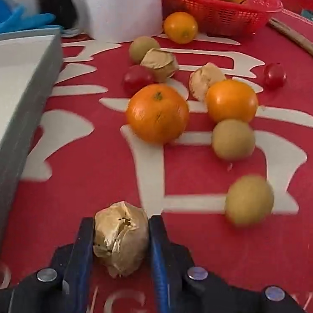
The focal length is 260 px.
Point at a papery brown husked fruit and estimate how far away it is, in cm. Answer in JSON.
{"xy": [121, 237], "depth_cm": 9.9}
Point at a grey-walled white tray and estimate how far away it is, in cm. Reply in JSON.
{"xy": [25, 126], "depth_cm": 14.8}
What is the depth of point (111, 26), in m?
0.232
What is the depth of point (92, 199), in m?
0.141
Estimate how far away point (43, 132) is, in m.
0.173
